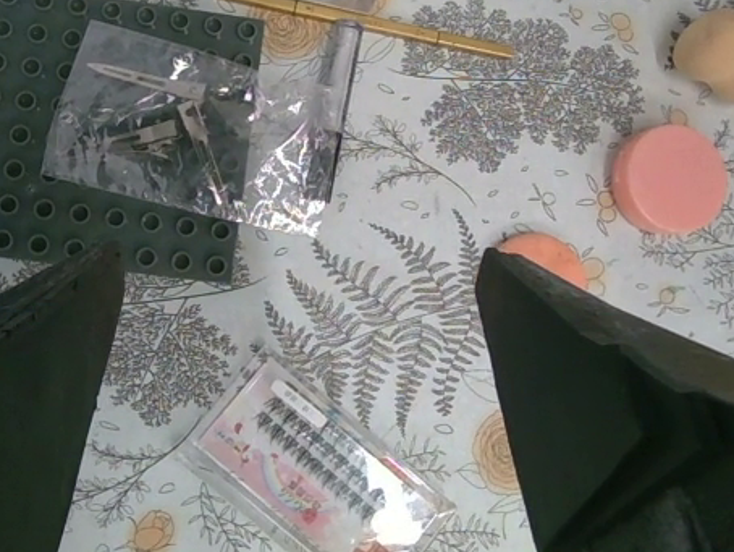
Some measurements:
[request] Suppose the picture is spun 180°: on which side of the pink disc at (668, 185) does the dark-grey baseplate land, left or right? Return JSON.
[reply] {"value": "right"}
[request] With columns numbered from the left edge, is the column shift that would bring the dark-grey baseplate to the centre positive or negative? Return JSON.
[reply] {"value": "positive"}
